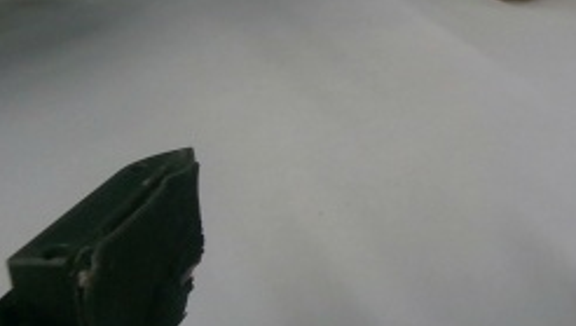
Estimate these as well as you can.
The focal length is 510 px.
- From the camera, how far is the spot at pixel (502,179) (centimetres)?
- Depth: 20.6 centimetres.
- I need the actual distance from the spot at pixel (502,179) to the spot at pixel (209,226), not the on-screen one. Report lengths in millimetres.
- Looks like 124 millimetres.
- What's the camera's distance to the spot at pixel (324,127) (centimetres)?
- That's 24.6 centimetres.
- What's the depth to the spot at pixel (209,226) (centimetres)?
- About 21.8 centimetres.
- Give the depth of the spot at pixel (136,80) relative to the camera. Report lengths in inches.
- The depth is 11.7 inches.
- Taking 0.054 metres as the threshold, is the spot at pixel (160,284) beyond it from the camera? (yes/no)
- yes
